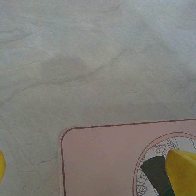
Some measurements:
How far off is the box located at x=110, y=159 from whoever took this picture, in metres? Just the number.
0.148
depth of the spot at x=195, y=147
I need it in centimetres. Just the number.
17.8
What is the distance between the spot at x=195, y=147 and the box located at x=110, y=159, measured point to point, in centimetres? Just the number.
9.6
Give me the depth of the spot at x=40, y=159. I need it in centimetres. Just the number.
20.8
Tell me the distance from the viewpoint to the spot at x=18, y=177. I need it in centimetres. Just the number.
19.2
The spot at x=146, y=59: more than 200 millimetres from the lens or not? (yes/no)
yes
